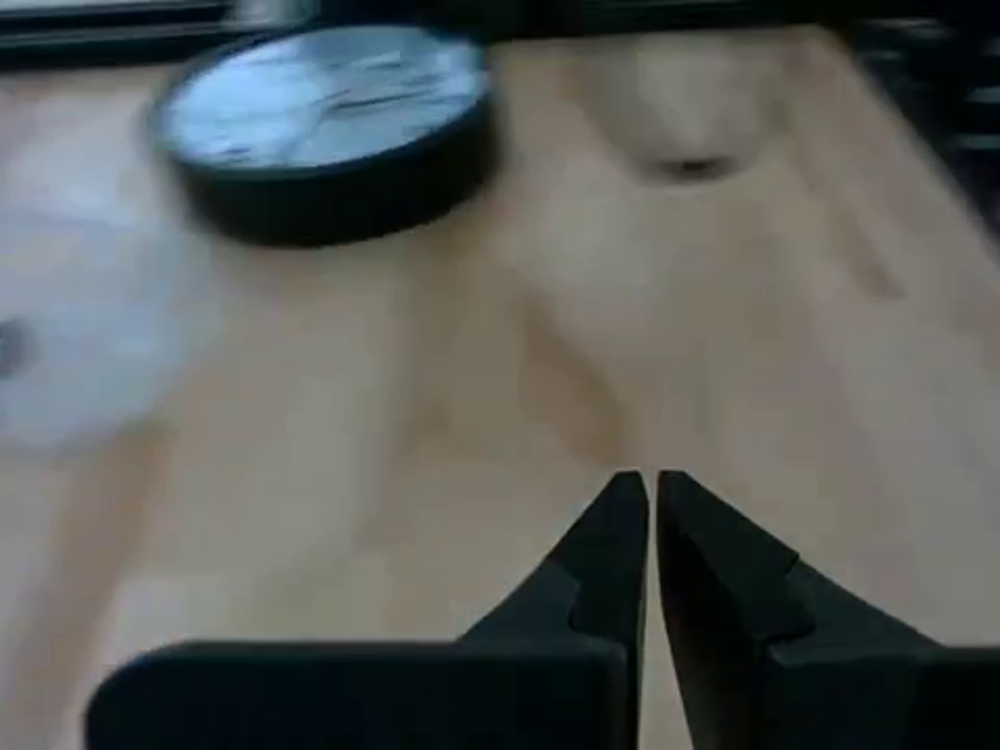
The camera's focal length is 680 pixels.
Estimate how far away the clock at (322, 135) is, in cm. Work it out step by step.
True size ≈ 17.1 cm
Endpoints: (165, 156), (493, 114)
Apparent size = √((493 - 165)² + (156 - 114)²) = 331 px
Depth = focal length × true size / apparent size = 680 × 17.1 / 331 = 35.1 cm
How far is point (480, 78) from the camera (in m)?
0.391
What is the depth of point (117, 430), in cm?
26.9
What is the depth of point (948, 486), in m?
0.245
